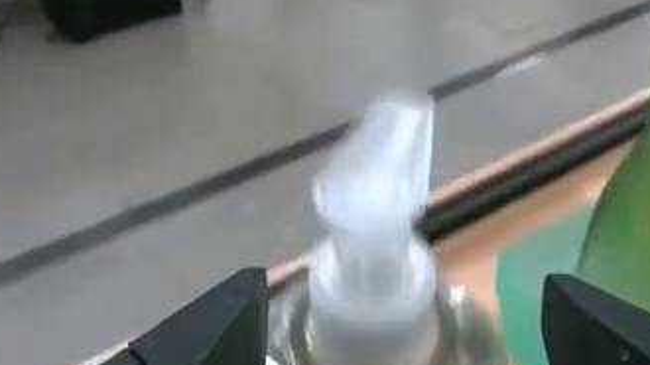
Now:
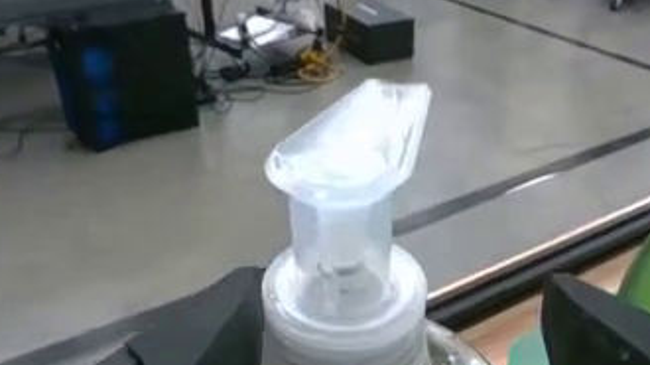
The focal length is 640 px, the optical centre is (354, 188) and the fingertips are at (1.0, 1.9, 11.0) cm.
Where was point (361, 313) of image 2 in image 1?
[385, 299]
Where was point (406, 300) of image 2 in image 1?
[420, 281]
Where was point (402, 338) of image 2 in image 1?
[418, 314]
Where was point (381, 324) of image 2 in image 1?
[401, 305]
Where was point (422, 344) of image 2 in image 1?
[432, 311]
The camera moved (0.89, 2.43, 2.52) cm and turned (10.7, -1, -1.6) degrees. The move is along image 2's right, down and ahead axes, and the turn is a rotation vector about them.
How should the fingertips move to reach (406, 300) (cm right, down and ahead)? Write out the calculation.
Match in image 1: (420, 281)
Lens distortion: small
Corrected for the turn = (420, 281) rotated by (-10.7, 1, 1.6) degrees = (430, 410)
Parallax in y = 410 − 300 = 110 px
Pixels from centre = 410 − 188 = 222 px
Depth = (focal length × move down − pixels from centre × move ahead) ÷ parallax = (640 × 2.43 − 222 × 2.52) ÷ 110 = (1555.2 − 559.44) ÷ 110 = 995.76 ÷ 110 = 9.1 cm
Right of the camera = (x − centre x) × depth ÷ focal length = (406 − 354) × 9.1 ÷ 640 = 0.7 cm
Down from the camera = (y − centre y) × depth ÷ focal length = (300 − 188) × 9.1 ÷ 640 = 1.6 cm
From the fingertips = (right, down, depth) − fingertips = (0.7, 1.6, 9.1) − (1.0, 1.9, 11.0) = (-0.3, -0.3, -1.9) cm
Would closing now pinch that exact spot? yes
